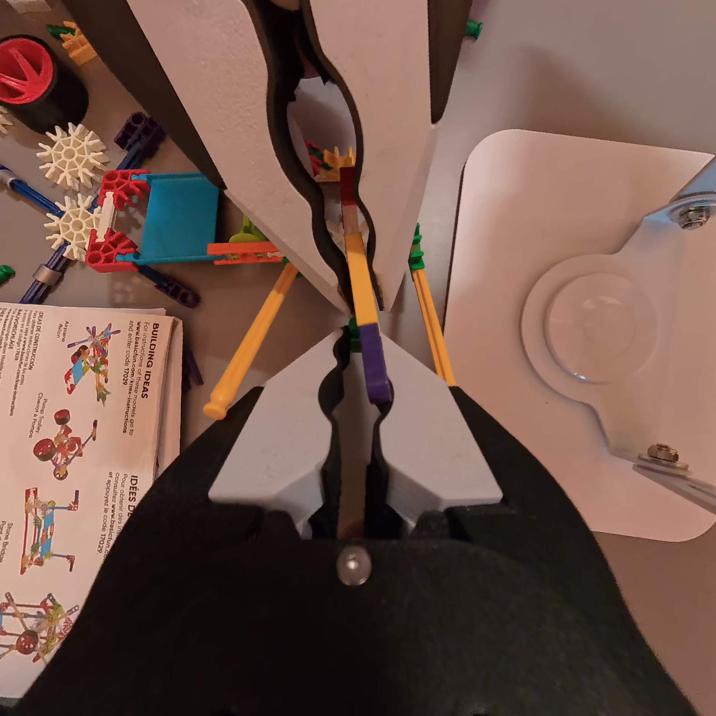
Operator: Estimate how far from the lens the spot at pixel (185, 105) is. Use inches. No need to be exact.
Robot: 3 inches
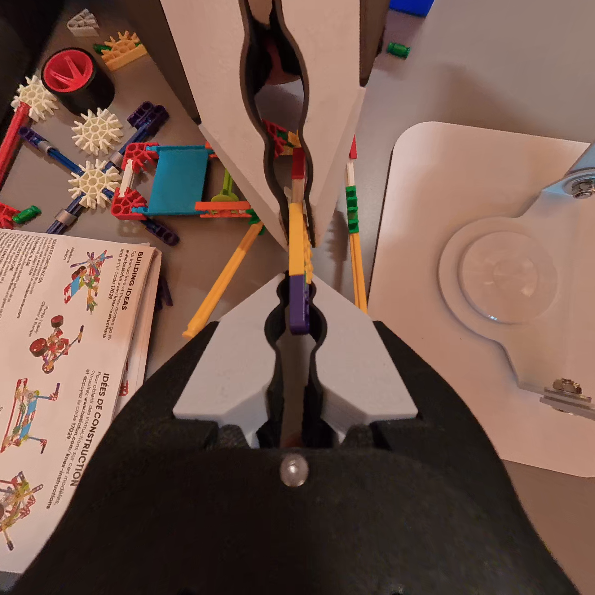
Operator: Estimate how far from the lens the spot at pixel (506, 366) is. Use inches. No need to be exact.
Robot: 6 inches
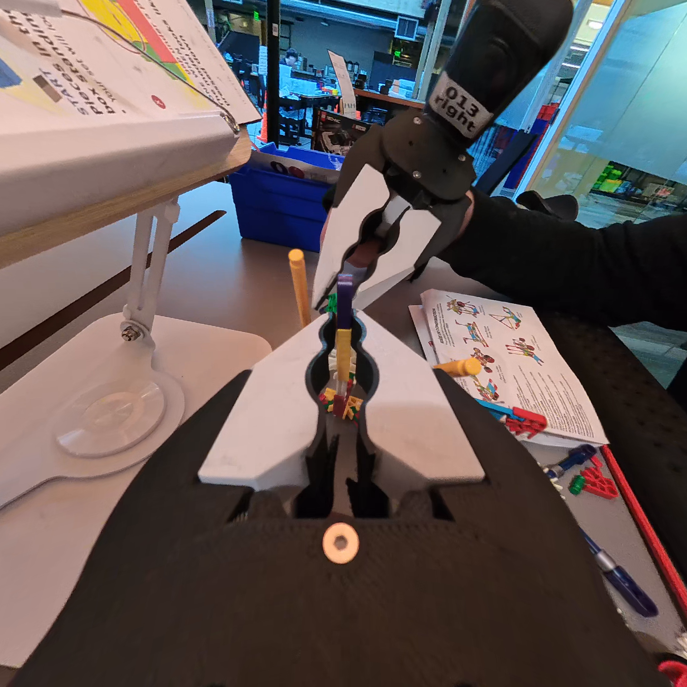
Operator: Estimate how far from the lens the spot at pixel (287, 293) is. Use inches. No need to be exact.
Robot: 14 inches
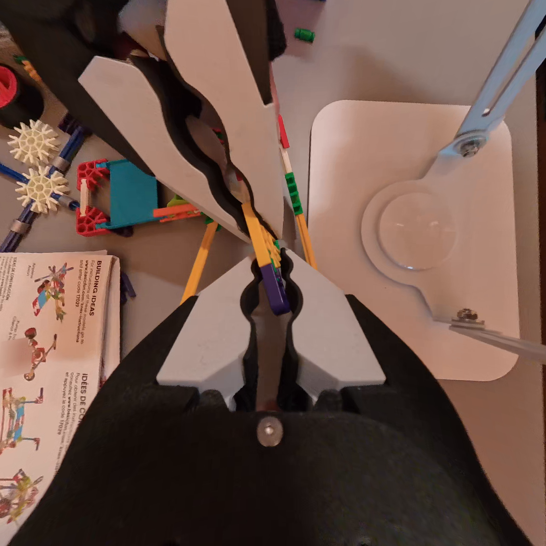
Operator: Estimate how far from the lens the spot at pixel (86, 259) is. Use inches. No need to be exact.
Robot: 7 inches
